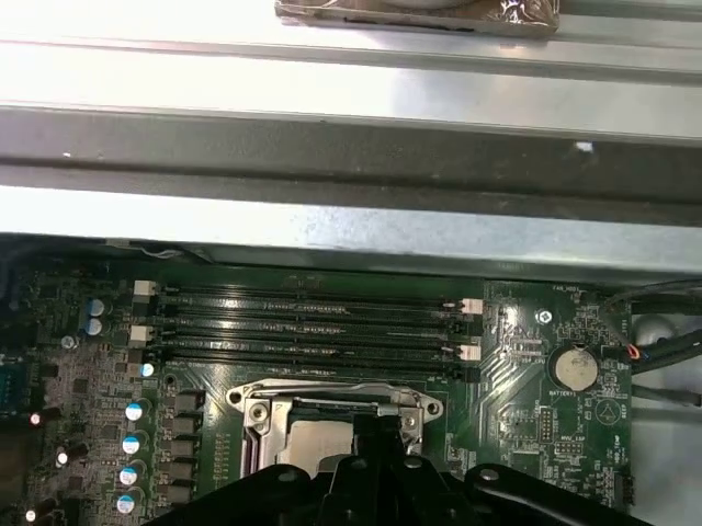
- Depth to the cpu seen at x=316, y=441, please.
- 19.8cm.
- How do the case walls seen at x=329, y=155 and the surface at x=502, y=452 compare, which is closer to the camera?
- The case walls seen at x=329, y=155.
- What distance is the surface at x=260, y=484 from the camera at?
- 10.5cm.
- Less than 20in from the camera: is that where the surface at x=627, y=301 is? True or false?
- True.
